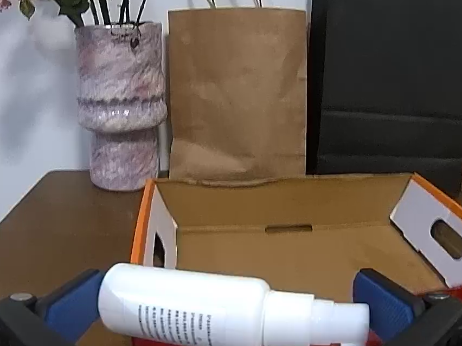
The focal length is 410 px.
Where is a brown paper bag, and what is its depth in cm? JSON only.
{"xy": [236, 94], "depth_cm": 58.7}
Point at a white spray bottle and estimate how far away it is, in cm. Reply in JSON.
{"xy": [191, 311], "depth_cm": 12.8}
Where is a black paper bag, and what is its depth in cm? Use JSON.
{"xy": [395, 82], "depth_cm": 53.9}
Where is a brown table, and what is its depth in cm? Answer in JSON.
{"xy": [28, 233], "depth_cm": 46.0}
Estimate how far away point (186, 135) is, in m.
0.623
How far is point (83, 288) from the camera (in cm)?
12.5
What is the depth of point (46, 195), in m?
0.567
